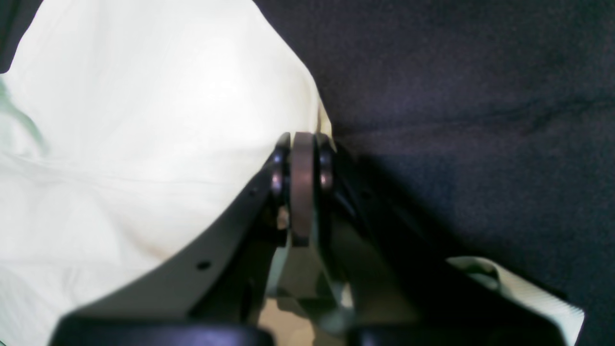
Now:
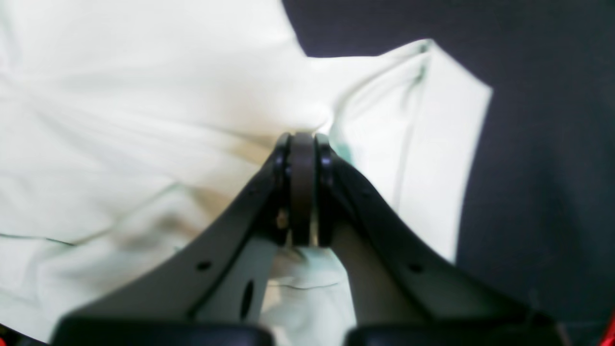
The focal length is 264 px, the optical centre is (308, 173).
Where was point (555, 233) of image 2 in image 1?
out of view
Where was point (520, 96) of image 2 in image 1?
out of view
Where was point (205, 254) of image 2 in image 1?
on the gripper
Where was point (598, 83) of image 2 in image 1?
out of view
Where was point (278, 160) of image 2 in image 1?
on the gripper
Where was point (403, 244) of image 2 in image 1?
on the gripper
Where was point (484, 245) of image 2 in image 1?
out of view
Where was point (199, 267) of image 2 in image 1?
on the gripper
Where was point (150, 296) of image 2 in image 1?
on the gripper
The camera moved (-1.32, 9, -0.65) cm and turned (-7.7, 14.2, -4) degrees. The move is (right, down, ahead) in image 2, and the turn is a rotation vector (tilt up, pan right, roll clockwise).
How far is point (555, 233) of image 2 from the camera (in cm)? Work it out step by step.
In image 1: out of view, so can't triangulate
Depth ~ 17.1 cm
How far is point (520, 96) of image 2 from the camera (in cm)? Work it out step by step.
In image 1: out of view, so can't triangulate
Depth ~ 14.8 cm
